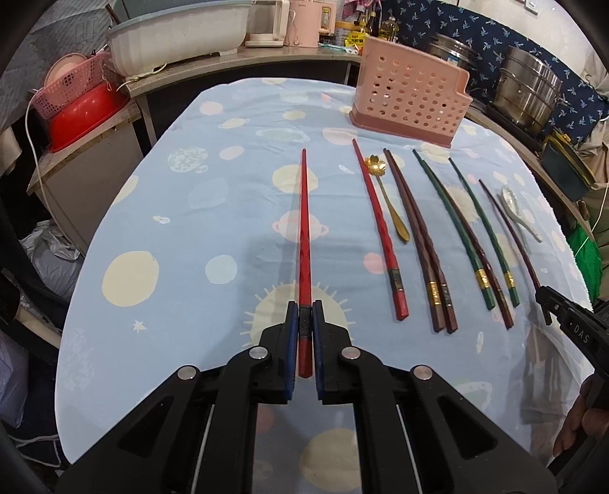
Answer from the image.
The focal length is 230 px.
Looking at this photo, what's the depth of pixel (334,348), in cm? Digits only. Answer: 7.7
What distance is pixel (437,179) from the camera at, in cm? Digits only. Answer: 25.9
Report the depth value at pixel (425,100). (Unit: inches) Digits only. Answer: 10.4
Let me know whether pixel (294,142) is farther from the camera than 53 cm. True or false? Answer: false
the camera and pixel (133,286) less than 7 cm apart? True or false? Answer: false
